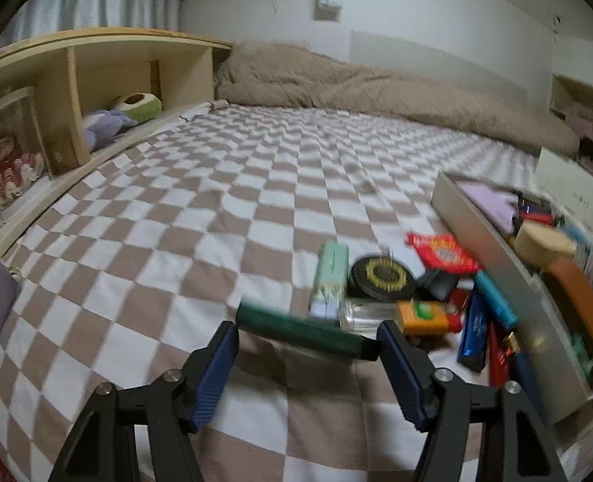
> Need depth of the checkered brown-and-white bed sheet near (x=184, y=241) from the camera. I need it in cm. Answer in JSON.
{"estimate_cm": 20.5}
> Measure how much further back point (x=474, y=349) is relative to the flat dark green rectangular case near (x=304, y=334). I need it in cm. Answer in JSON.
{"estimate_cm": 2.0}
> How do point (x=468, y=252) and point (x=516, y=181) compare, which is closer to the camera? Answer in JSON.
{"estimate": "point (x=468, y=252)"}
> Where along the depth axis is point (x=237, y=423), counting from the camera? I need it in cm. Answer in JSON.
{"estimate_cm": 9.4}
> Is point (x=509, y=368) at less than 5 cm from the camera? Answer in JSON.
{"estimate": false}
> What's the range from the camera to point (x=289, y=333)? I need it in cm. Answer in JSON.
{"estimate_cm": 10.7}
